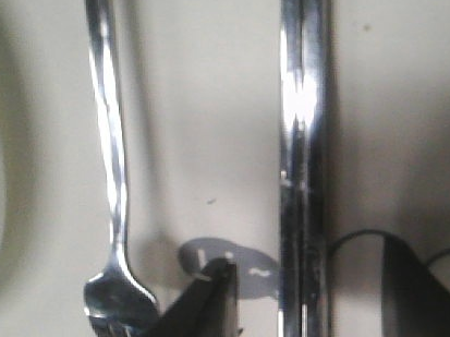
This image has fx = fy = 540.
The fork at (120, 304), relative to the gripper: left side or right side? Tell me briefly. My answer: left.
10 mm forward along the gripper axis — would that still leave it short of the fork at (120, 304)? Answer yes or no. yes
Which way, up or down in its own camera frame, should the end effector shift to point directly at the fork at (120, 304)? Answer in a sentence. Camera frame says down.
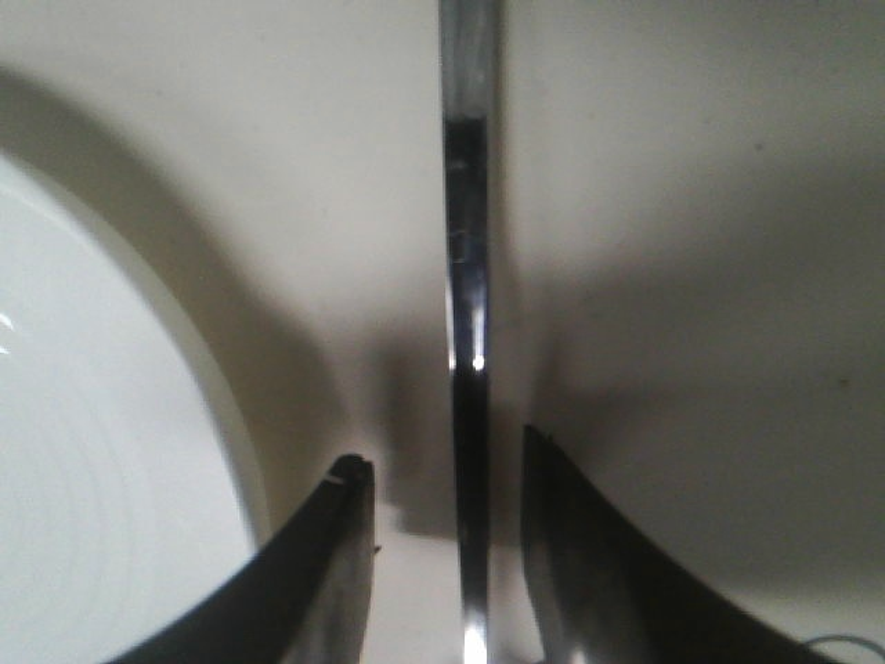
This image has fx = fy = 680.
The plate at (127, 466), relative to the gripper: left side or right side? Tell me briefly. My answer: left.
